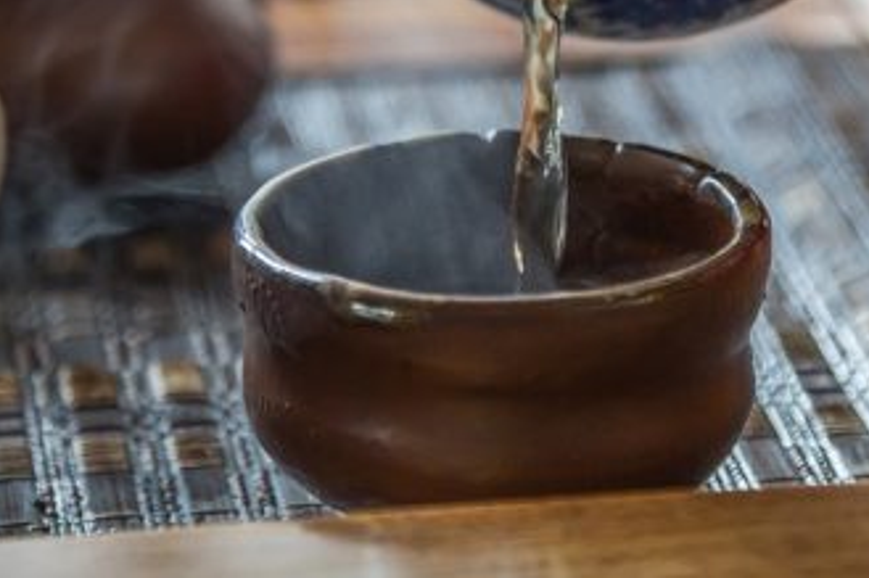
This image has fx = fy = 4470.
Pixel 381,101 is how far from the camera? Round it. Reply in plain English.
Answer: 89 cm or so.
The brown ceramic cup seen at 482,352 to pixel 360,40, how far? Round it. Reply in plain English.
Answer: My estimate is 28 cm.
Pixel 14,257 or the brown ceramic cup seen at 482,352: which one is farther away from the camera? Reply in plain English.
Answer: I'd go with pixel 14,257.
